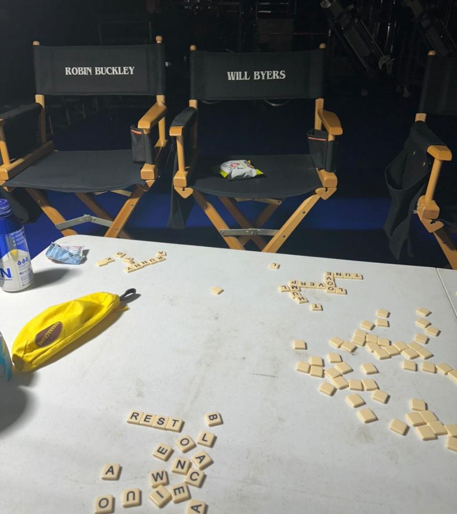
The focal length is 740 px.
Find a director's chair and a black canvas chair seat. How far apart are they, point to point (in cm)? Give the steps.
Director's chair: pixel (273, 167), depth ≈ 265.6 cm
Black canvas chair seat: pixel (81, 172), depth ≈ 259.1 cm
Gap in the image plane ≈ 67.9 cm
Depth gap = 265.6 − 259.1 = 6.5 cm
Total distance = √(gap in the image plane² + depth gap²) = √(67.9² + 6.5²) = 68.2 cm
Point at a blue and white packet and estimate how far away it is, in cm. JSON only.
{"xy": [65, 254], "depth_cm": 198.1}
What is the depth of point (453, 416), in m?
1.58
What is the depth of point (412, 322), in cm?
178.4
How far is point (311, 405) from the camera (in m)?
1.60
